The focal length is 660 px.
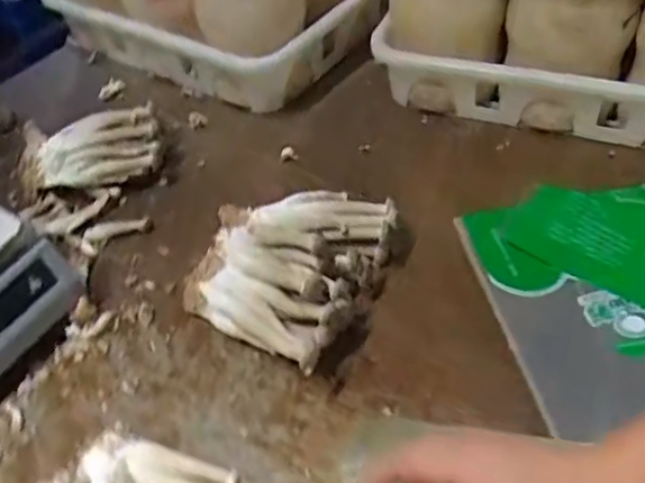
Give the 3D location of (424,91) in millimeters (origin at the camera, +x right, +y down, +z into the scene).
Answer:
(123, -181, 802)

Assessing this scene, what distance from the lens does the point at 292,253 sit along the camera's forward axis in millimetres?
592

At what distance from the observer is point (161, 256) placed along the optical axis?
2.299 ft

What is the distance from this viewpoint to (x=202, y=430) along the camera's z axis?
1.843ft

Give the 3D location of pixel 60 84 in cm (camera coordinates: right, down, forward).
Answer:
(-39.8, -23.8, 100.8)

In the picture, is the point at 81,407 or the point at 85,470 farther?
the point at 81,407

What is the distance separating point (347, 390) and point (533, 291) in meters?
0.204

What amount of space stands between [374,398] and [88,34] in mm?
709

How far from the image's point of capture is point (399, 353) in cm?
60.0

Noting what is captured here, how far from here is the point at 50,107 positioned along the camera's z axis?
1.011 metres

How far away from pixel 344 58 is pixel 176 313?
42.6 cm

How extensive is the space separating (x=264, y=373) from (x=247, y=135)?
338 millimetres

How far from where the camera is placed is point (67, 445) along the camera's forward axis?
564mm

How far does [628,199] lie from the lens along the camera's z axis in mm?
681

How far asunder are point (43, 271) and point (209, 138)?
11.72 inches

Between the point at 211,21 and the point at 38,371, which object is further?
the point at 211,21

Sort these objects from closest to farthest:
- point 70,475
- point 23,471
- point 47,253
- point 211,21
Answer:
point 70,475
point 23,471
point 47,253
point 211,21

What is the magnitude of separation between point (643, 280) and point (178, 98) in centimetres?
62.9

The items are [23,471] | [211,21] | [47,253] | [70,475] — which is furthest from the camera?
[211,21]

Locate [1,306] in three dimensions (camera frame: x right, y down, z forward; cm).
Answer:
(-28.3, 5.7, 58.6)

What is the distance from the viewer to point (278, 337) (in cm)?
55.4

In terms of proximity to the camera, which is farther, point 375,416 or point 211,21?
point 211,21

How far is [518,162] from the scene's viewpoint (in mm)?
816
